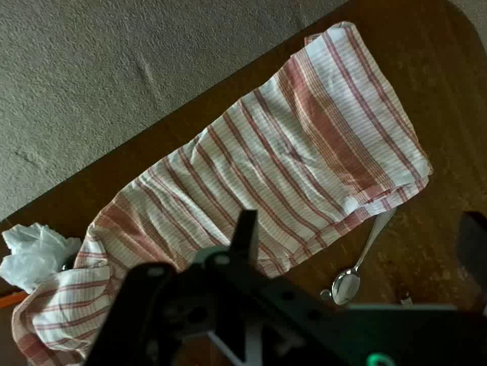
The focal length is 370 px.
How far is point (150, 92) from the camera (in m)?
1.311
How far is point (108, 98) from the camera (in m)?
1.316
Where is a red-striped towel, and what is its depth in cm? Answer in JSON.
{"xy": [309, 155], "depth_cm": 53.6}
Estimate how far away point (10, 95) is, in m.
1.305
